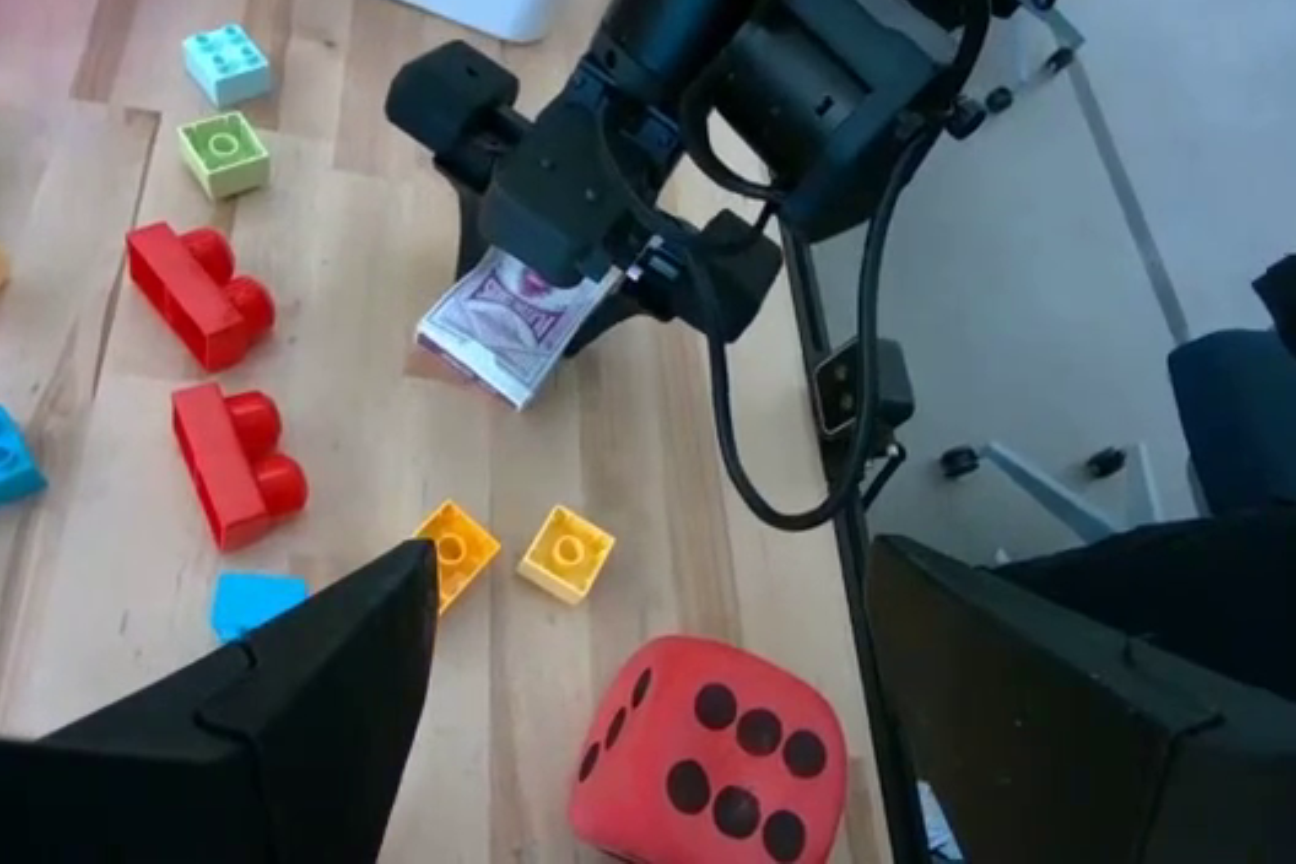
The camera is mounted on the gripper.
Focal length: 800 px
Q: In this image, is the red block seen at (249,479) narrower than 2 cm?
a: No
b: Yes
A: a
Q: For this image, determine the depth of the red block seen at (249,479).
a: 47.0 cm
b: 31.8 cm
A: b
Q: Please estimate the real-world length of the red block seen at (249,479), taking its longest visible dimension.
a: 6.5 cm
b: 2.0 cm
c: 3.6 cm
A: a
